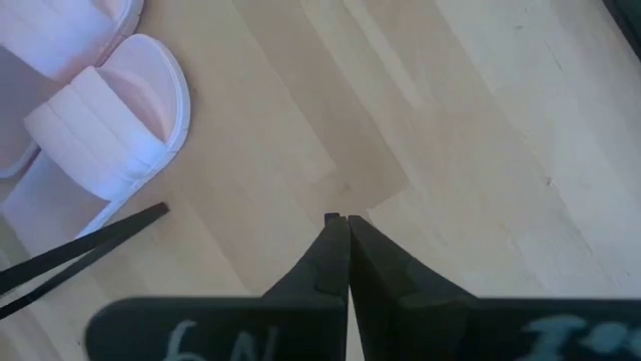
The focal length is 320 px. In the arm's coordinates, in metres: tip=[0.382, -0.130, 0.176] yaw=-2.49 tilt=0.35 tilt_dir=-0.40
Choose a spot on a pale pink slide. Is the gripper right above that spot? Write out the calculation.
Pale pink slide: at (61, 34)
Where the gripper would land: (368, 188)
Gap right in the picture ~ -0.244 m
Gap up in the picture ~ 0.126 m
Picture right, in the arm's axes = (cos(yaw), sin(yaw)) = (cos(-2.49), sin(-2.49)) = (-0.795, -0.606)
Picture up, in the arm's axes = (-sin(yaw), cos(yaw)) = (0.606, -0.795)
Move = gap right * picture right + gap up * picture up = -0.244 * (-0.795, -0.606) + 0.126 * (0.606, -0.795) = (0.270, 0.048) m
Target = tip + move = (0.382, -0.130) + (0.270, 0.048) = (0.652, -0.082) m
Length of the move = sqrt(0.270**2 + 0.048**2) = 0.274 m
Lined up (within 0.02 m)? 0.274 >= 0.02, so no
